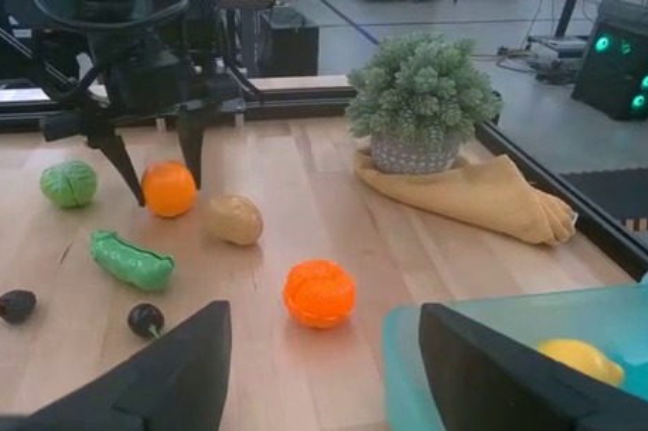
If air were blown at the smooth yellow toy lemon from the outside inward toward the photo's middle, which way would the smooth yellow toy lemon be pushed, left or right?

Left

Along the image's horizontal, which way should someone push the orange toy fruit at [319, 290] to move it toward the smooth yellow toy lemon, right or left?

Right

